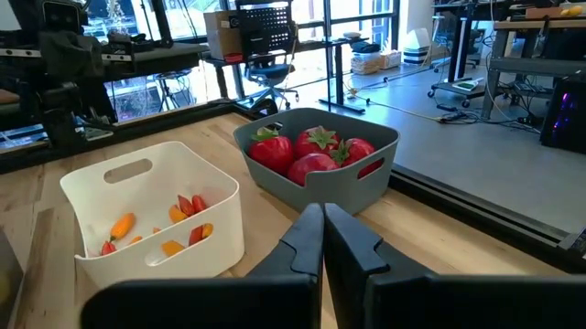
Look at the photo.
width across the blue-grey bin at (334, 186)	20.9 cm
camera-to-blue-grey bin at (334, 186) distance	30.2 cm
